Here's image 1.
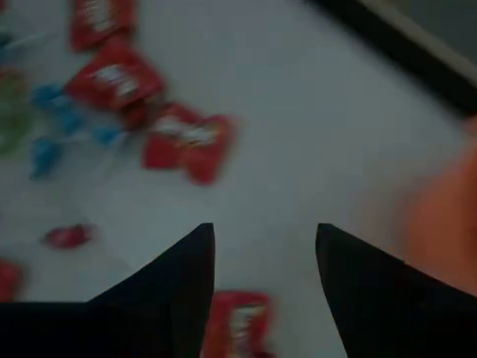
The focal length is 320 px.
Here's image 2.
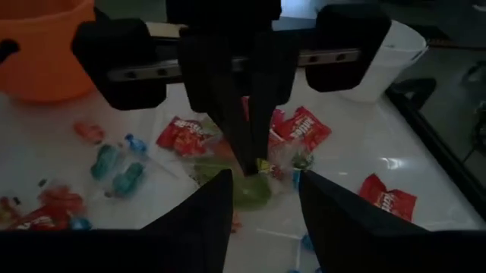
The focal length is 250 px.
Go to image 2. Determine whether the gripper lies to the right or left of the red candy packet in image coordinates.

left

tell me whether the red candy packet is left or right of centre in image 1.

left

